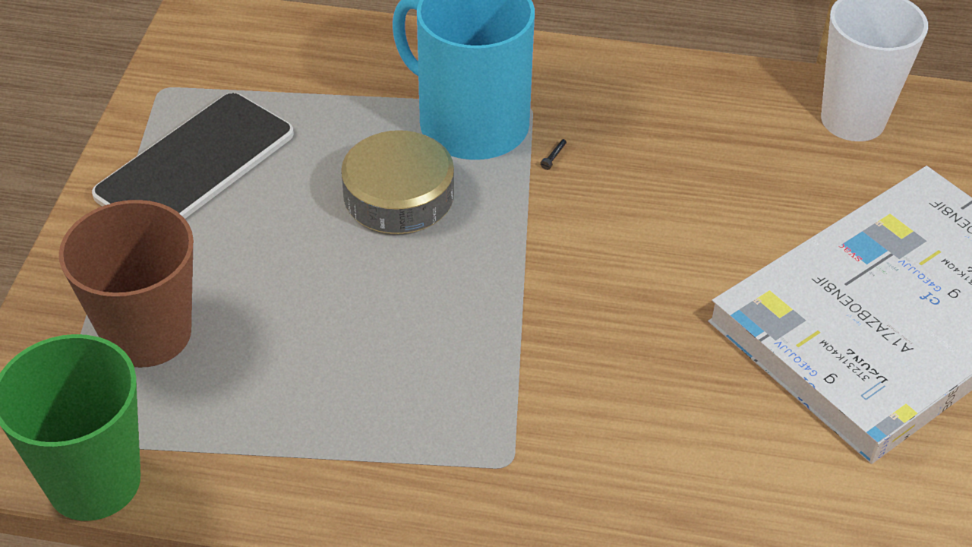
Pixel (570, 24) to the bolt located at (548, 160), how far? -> approximately 50.6 inches
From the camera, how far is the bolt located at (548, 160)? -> approximately 45.4 inches
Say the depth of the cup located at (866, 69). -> approximately 44.3 inches
